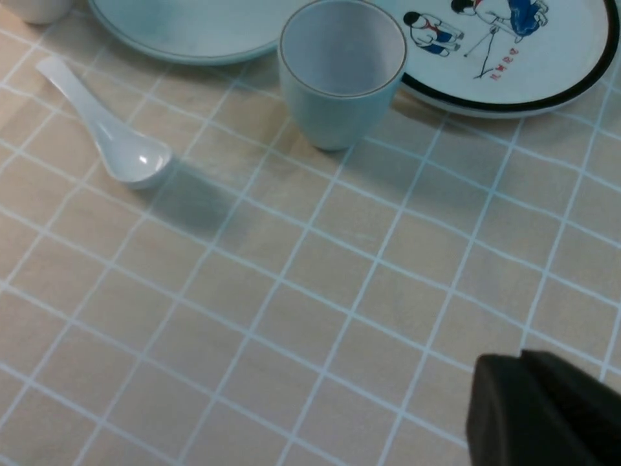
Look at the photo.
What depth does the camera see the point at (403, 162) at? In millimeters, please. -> 394 mm
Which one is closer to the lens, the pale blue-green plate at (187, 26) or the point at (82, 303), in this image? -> the point at (82, 303)
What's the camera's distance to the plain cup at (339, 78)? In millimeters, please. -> 382 mm
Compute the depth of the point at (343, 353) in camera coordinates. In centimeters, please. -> 34 cm
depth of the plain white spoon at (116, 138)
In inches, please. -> 15 in
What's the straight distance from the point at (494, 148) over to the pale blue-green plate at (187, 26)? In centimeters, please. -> 23 cm
